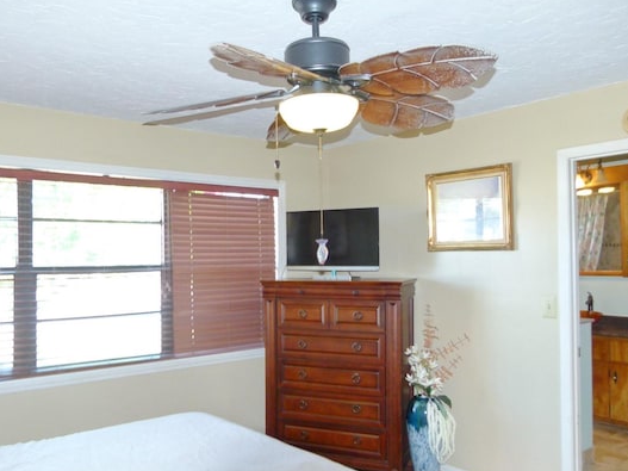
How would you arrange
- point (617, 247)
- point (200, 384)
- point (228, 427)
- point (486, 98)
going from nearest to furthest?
point (228, 427)
point (486, 98)
point (200, 384)
point (617, 247)

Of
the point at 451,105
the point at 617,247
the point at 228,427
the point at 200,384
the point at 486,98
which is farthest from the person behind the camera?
the point at 617,247

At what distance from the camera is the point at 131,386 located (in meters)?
3.48

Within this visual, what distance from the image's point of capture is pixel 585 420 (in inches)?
155

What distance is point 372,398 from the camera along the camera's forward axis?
11.2ft

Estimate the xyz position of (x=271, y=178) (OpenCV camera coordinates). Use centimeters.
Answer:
(-33, -44, 425)

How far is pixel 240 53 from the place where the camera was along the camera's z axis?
56.3 inches

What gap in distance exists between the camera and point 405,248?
3982 mm

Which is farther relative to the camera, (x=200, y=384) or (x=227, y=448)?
(x=200, y=384)

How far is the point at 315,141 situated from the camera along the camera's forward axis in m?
4.24

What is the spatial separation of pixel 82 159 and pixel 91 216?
0.36 m

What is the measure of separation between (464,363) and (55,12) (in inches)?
118

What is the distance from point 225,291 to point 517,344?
2009 millimetres

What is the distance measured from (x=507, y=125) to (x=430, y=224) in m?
0.80

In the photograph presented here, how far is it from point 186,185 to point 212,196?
222mm

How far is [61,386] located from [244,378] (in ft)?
4.23

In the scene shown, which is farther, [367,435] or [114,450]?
[367,435]

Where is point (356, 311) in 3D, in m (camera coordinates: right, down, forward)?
(0.27, 0.49, 3.49)

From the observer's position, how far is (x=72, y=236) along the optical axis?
11.0ft

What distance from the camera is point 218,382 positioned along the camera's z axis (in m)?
3.88

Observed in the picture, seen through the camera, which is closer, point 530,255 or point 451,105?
point 451,105

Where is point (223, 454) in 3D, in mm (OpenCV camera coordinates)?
(-352, 851, 2092)

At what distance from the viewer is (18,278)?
10.3 ft
